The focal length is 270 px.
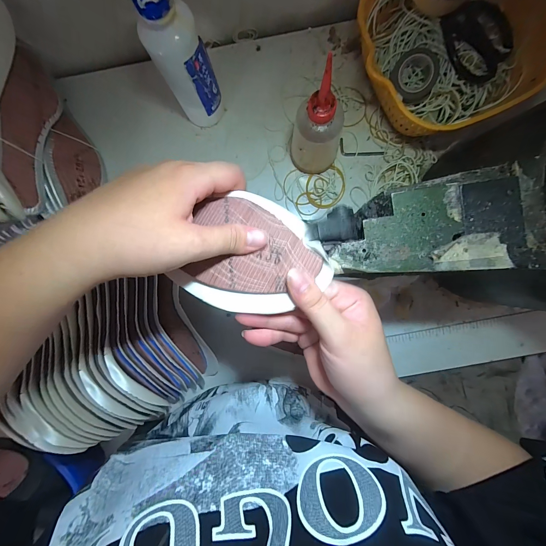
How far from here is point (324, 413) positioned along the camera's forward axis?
31.4 centimetres

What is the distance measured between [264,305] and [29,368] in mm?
327

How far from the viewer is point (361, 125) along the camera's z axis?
1.272ft

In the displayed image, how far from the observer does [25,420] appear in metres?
0.329

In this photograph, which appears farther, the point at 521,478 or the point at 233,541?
the point at 521,478

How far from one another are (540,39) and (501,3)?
66mm

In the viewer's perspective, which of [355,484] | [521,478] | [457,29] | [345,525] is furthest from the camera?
[457,29]

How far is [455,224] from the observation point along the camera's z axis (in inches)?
8.35

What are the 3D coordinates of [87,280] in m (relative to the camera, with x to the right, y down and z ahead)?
(-0.107, 0.004, 0.154)

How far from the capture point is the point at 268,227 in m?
0.210

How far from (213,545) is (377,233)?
0.239 metres

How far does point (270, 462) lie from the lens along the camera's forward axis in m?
0.219

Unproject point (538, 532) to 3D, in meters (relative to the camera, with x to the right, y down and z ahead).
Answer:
(0.180, 0.176, 0.182)

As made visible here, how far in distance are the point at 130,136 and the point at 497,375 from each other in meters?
1.489

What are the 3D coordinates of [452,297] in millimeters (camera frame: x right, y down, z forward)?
(265, 37, 398)

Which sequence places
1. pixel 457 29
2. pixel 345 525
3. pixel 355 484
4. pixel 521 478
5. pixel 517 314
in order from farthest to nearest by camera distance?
pixel 517 314
pixel 457 29
pixel 521 478
pixel 355 484
pixel 345 525

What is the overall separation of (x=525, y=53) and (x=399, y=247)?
343 millimetres

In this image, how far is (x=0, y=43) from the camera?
267mm

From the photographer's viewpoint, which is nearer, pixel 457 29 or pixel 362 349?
pixel 362 349

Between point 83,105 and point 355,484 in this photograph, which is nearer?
point 355,484

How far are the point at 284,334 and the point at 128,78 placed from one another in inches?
17.01

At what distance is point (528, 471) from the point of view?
22.7 cm

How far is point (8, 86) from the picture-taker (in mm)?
284
